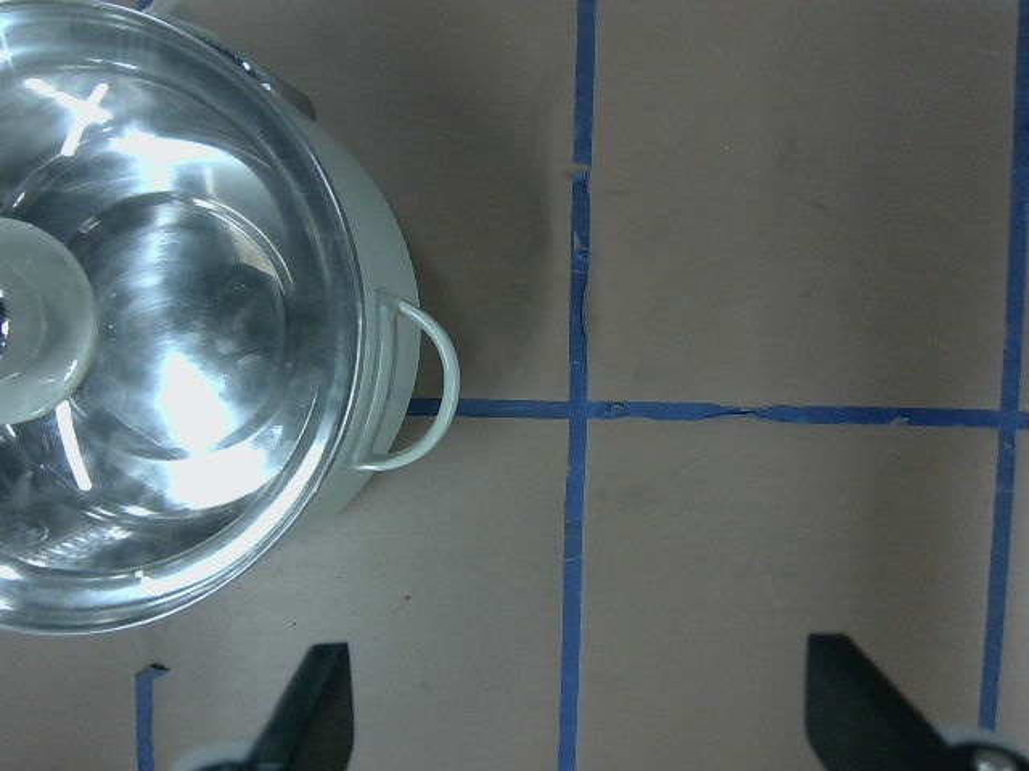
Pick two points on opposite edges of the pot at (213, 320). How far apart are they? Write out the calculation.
Physical span ≈ 20.4 cm
Edge pixels: (229, 52), (229, 580)
Span in pixels = 580 − 52 = 528 px
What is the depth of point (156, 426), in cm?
35.9
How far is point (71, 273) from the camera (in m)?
0.248
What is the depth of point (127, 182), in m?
0.343
